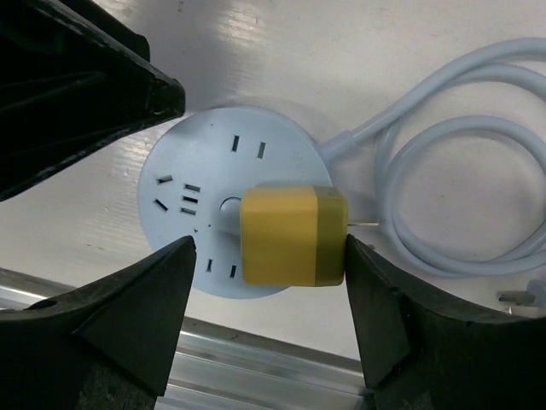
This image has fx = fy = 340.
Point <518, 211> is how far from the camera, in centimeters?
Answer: 18.6 cm.
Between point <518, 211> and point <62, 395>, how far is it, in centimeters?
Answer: 21.6 cm.
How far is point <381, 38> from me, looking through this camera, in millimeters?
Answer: 166 mm.
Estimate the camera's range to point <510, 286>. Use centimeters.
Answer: 19.9 cm.
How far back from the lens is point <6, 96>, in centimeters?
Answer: 8.8 cm.
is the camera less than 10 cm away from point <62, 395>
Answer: Yes.
